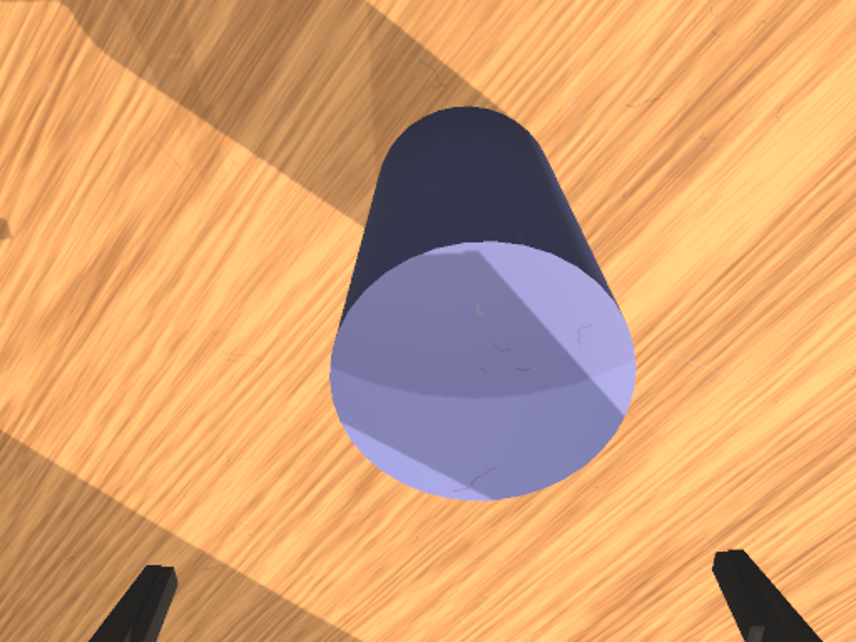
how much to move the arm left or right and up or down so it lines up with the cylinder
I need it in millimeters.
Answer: 3 millimetres to the right; 51 millimetres up
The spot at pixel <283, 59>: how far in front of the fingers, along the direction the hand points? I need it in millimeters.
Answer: Around 62 millimetres
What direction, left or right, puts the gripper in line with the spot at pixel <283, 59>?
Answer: Left
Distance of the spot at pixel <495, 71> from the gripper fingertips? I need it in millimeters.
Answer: Around 92 millimetres
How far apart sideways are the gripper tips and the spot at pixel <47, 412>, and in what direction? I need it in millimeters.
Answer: 97 millimetres to the left
